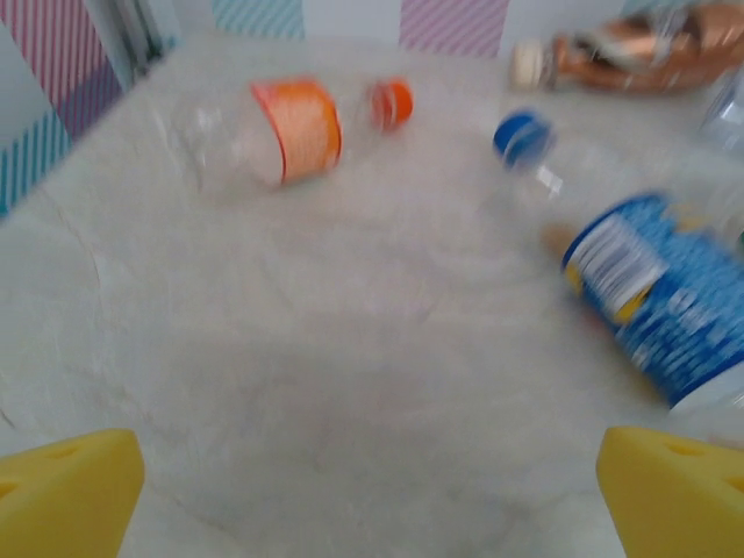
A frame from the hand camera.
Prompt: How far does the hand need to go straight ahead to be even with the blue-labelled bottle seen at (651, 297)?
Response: 3.5 inches

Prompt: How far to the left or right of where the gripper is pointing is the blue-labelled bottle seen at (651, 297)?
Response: 4.4 inches to the right

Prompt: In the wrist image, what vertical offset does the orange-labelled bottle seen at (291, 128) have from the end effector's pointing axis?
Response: 1.5 inches up

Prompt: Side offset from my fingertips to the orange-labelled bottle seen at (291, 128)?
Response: 1.6 inches to the left

